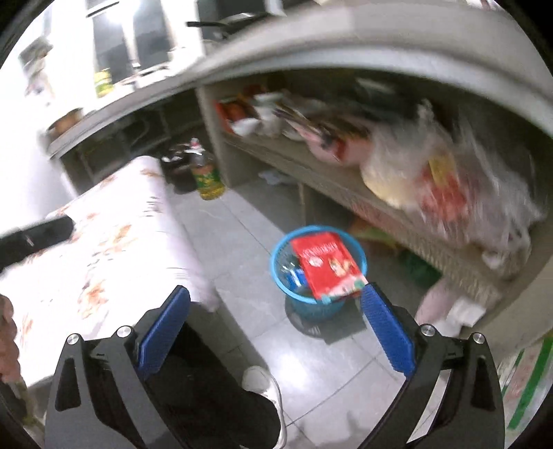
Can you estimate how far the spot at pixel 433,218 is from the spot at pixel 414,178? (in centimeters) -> 9.7 cm.
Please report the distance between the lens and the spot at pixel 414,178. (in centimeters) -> 35.1 cm.
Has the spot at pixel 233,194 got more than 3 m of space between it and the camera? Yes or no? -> No.
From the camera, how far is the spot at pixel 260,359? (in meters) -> 0.566 m.
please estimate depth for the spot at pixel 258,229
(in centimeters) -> 99.0 cm.
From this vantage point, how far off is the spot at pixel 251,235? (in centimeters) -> 97.1 cm.
